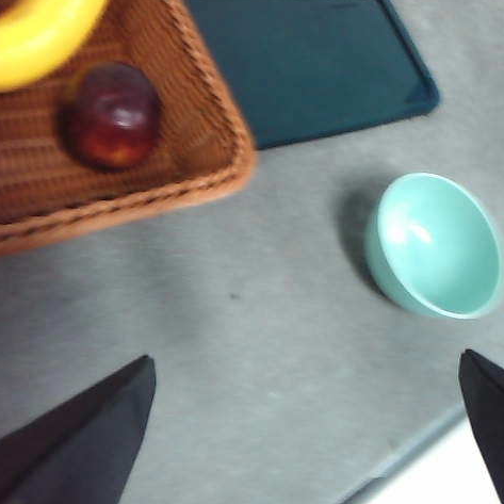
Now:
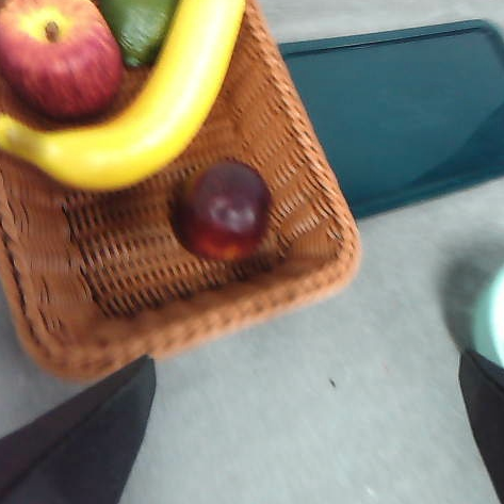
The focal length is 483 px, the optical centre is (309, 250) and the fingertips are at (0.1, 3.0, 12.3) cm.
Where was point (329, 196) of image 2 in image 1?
[221, 105]
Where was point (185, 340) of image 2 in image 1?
[70, 222]
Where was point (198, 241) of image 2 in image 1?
[83, 138]
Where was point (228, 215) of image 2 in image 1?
[116, 112]
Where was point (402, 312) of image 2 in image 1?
[300, 235]
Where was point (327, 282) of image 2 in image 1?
[221, 183]
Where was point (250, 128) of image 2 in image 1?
[140, 48]
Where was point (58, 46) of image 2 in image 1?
out of view
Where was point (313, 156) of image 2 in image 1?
[204, 68]
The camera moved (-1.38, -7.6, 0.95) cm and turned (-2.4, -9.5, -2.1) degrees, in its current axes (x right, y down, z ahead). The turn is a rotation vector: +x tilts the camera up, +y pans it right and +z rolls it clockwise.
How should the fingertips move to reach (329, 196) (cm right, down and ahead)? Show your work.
Match in image 1: (221, 105)
Lens distortion: small
With the camera's turn undone = (221, 105) rotated by (2.4, 9.5, 2.1) degrees = (307, 83)
Shift in y = 83 - 196 = -113 px
Pixels from centre = 83 - 250 = -167 px
Depth = (focal length * move down - pixels from centre * move ahead) / shift = (483 * (-7.6) - (-167) * 0.95) / (-113) = (-3670.8 - (-158.65)) / (-113) = -3512.15 / (-113) = 31.1 cm
Right of the camera = (x - centre x) * depth / focal length = (329 - 309) * 31.1 / 483 = 1.3 cm
Down from the camera = (y - centre y) * depth / focal length = (196 - 250) * 31.1 / 483 = -3.5 cm
From the fingertips = (right, down, depth) - fingertips = (1.3, -3.5, 31.1) - (0.1, 3.0, 12.3) = (1.2, -6.5, 18.8) cm
If I closed now, would that point be between the fingertips? no
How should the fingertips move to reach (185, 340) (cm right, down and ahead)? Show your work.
Match in image 1: (70, 222)
Lens distortion: small
With the camera's turn undone = (70, 222) rotated by (2.4, 9.5, 2.1) degrees = (164, 197)
Shift in y = 197 - 340 = -143 px
Pixels from centre = 197 - 250 = -53 px
Depth = (focal length * move down - pixels from centre * move ahead) / shift = (483 * (-7.6) - (-53) * 0.95) / (-143) = (-3670.8 - (-50.35)) / (-143) = -3620.45 / (-143) = 25.3 cm
Right of the camera = (x - centre x) * depth / focal length = (185 - 309) * 25.3 / 483 = -6.5 cm
Down from the camera = (y - centre y) * depth / focal length = (340 - 250) * 25.3 / 483 = 4.7 cm
From the fingertips = (right, down, depth) - fingertips = (-6.5, 4.7, 25.3) - (0.1, 3.0, 12.3) = (-6.6, 1.7, 13.0) cm
If I closed now, would that point be between the fingertips? no
